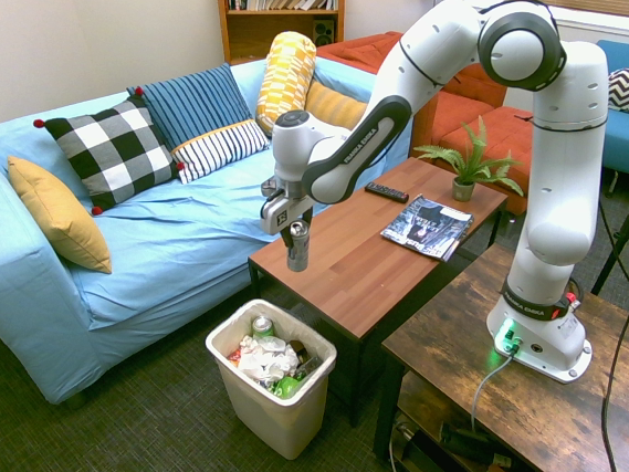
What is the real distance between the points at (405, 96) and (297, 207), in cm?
37.9
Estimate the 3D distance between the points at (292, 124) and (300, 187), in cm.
14.5
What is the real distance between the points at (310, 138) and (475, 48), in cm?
34.3
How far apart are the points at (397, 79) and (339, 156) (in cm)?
16.4
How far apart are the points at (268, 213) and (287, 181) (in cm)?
8.1
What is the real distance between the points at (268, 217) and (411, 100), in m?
0.393
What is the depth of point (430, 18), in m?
0.696
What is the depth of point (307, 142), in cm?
87.2
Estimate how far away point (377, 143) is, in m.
0.766
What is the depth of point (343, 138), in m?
0.873
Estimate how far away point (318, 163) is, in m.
0.811
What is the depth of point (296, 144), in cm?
86.2
